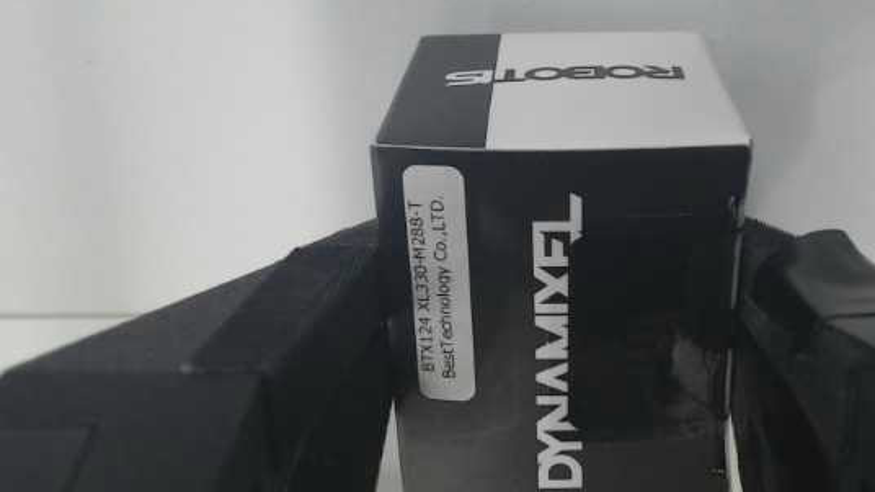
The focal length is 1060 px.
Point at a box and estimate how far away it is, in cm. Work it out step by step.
Pixel: (560, 172)
Opposite edges: (384, 275), (735, 275)
Apparent size = 735 - 384 = 351 px
Real size: about 4.5 cm
Depth = focal length * real size / apparent size = 1060 * 4.5 / 351 = 13.6 cm
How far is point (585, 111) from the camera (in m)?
0.14
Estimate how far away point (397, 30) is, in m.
0.19
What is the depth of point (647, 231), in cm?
13.1
